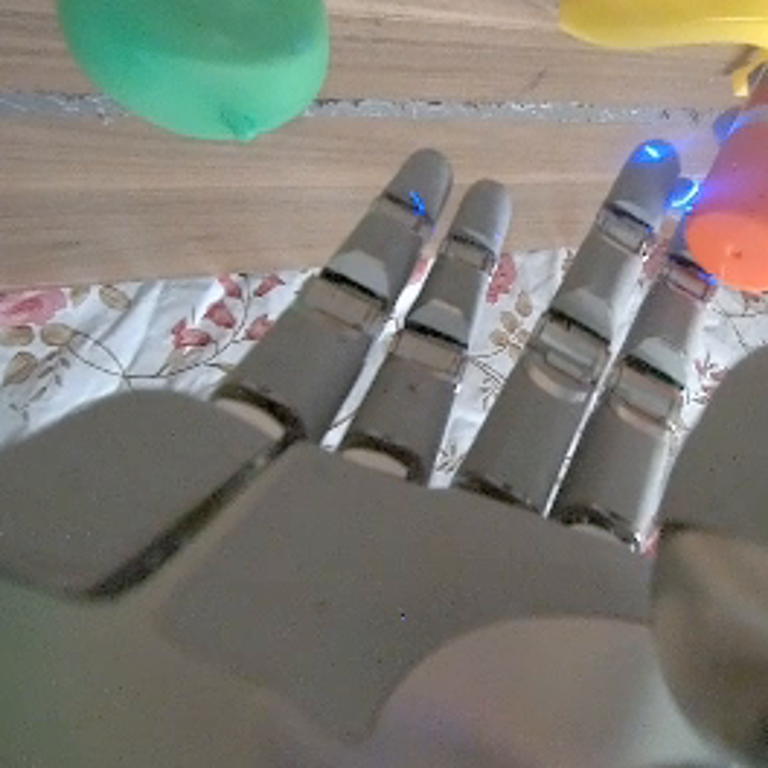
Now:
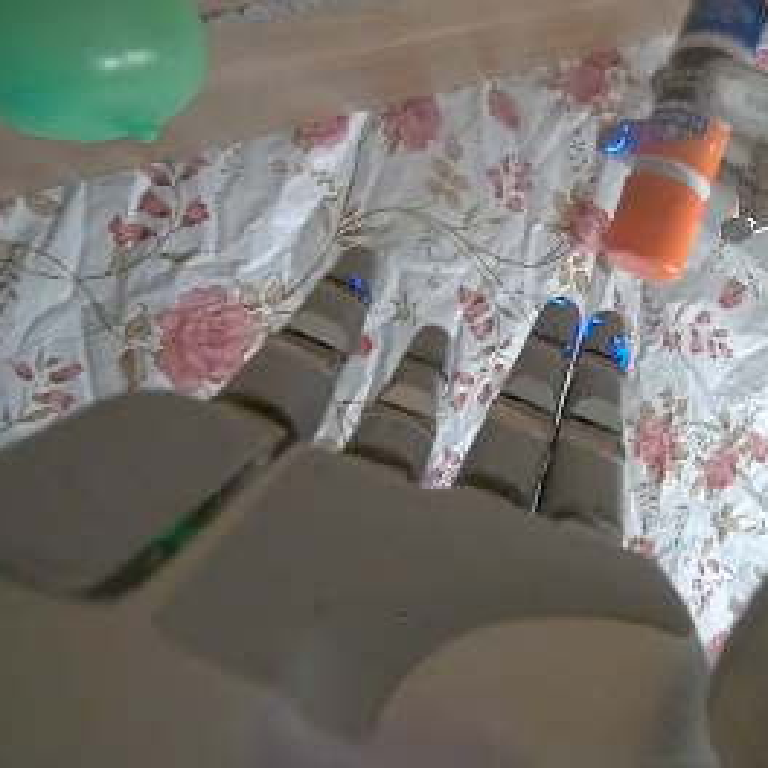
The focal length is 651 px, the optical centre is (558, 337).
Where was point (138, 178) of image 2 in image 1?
[213, 287]
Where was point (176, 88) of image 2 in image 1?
[287, 83]
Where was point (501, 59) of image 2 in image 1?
[583, 225]
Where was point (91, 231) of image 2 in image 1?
[153, 330]
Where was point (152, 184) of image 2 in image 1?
[225, 294]
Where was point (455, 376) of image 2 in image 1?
hidden
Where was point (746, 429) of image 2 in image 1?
out of view
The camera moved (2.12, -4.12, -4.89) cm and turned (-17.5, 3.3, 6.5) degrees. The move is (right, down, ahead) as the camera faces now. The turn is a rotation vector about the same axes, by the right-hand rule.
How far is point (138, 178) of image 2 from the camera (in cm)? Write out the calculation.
Same point in image 1: (213, 287)
Lens distortion: small, but non-square pixels can throw off triangulation
Depth by eye ≈ 54.4 cm
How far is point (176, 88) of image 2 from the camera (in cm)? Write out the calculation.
Same point in image 1: (287, 83)
Lens distortion: small, but non-square pixels can throw off triangulation
Depth by eye ≈ 21.2 cm
